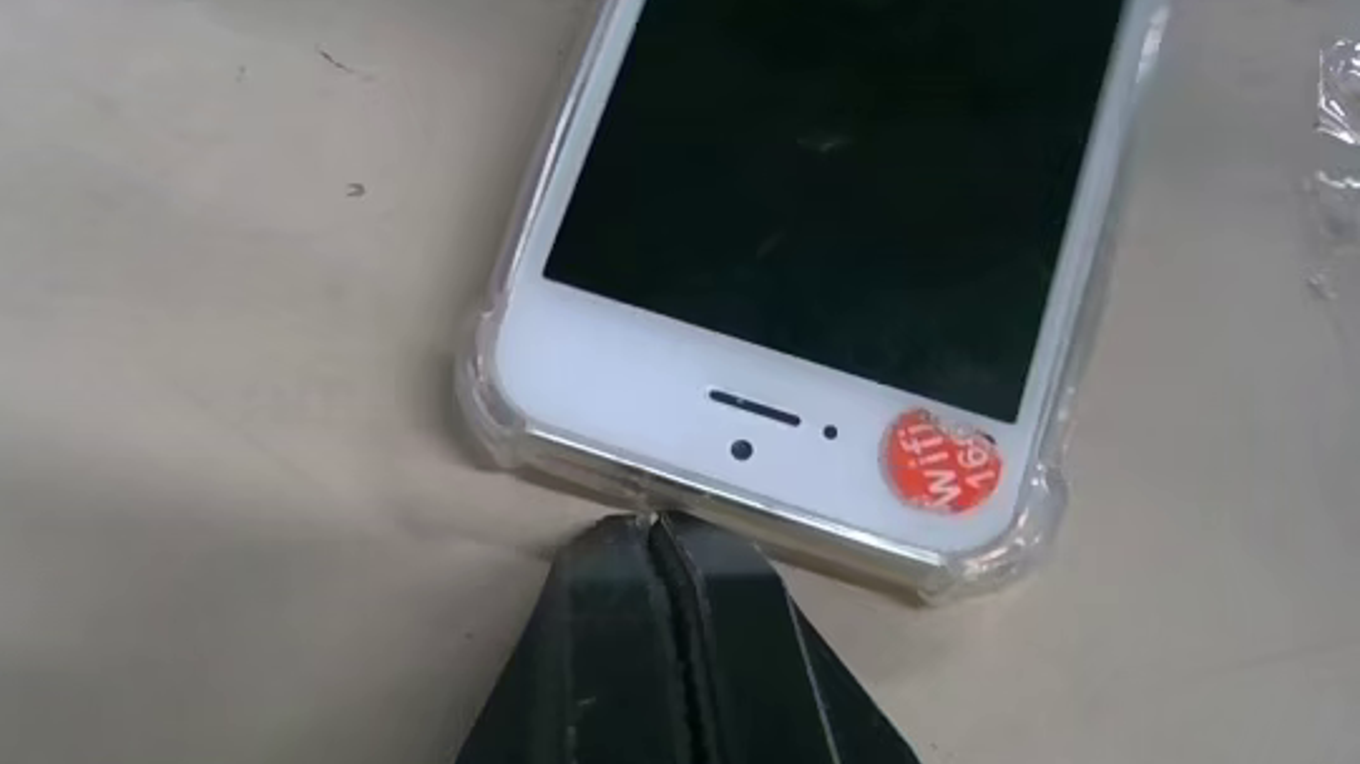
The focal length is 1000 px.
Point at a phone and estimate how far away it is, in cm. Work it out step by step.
Pixel: (793, 292)
Opposite edges: (570, 94), (1095, 257)
Span in the image = √((1095 - 570)² + (257 - 94)²) = 550 px
Physical span ≈ 5.9 cm
Depth = focal length × physical span / span in the image = 1000 × 5.9 / 550 = 10.7 cm
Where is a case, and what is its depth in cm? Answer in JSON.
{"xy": [619, 478], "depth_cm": 10.1}
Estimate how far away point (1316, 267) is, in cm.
11.6
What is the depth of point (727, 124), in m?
0.109
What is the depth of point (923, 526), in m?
0.097
